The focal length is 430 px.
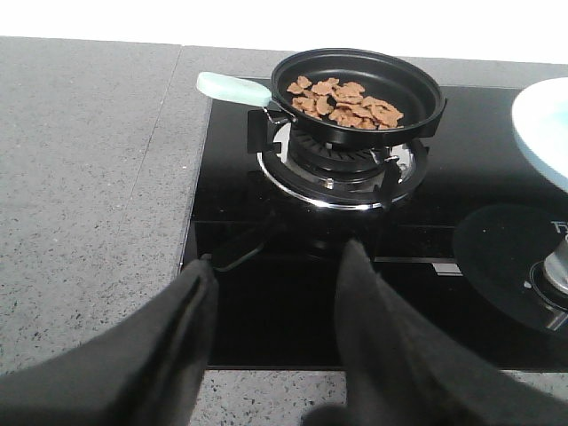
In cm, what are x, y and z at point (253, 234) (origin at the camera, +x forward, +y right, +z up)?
(38.7, -2.8, -3.7)

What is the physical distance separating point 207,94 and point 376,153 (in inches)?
6.23

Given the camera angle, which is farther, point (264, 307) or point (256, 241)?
point (256, 241)

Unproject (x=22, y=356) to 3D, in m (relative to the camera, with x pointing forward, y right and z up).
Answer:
(0.297, -0.177, -0.110)

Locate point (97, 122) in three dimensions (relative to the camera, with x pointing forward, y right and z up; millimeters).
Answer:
(505, -216, 81)

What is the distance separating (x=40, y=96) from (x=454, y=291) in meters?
0.514

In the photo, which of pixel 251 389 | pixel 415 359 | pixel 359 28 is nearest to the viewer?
pixel 415 359

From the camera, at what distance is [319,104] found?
420mm

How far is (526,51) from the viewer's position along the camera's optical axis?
0.698m

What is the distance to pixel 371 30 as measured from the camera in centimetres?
66.7

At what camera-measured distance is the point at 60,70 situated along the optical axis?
0.587 meters

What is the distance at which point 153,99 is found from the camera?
55.1cm

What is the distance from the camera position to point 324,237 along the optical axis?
390 millimetres

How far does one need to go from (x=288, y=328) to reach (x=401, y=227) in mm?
152

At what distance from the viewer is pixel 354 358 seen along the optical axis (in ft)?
0.358

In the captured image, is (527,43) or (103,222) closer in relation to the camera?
(103,222)

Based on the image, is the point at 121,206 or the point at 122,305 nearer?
the point at 122,305

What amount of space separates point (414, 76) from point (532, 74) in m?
0.341

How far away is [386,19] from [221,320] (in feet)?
1.722

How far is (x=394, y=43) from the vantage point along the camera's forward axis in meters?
0.682

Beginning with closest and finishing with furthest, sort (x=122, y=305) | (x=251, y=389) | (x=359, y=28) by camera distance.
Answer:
(x=251, y=389) → (x=122, y=305) → (x=359, y=28)

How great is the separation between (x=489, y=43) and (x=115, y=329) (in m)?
0.748

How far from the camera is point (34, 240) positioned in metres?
0.371
